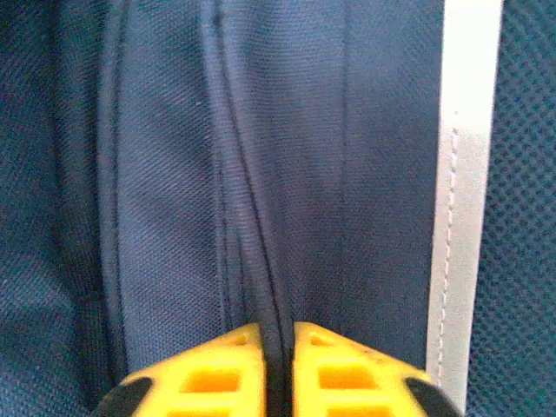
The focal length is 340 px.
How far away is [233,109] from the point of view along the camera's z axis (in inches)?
3.70

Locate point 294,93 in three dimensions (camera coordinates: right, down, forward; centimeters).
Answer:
(0.5, -3.8, 10.9)

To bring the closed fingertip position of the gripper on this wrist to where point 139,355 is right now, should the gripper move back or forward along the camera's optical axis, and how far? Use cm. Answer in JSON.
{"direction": "forward", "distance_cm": 2.9}

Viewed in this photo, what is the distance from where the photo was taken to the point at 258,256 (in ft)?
0.302

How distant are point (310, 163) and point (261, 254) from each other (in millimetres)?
38

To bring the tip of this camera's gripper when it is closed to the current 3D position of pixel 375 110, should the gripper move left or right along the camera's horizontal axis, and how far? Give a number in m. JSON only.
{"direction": "right", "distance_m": 0.032}

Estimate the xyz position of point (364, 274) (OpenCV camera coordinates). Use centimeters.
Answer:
(3.2, 2.3, 12.5)

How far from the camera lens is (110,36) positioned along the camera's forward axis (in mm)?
109

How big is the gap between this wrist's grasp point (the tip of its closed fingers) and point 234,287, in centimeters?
2.5

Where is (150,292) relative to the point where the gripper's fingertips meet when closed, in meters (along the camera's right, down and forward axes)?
(-0.043, -0.008, 0.021)

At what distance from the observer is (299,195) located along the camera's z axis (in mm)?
116

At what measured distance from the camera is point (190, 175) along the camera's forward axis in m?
0.109

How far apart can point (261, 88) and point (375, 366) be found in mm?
79

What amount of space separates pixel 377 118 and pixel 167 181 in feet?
0.235

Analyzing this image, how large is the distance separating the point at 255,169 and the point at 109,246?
60mm

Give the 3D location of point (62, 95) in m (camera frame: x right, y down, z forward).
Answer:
(-0.072, -0.039, 0.113)

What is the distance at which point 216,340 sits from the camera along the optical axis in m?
0.079

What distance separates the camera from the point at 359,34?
0.110 metres

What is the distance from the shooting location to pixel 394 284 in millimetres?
125

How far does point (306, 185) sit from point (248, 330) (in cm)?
5.3

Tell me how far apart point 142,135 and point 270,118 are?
41 millimetres

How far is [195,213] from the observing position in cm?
11.1
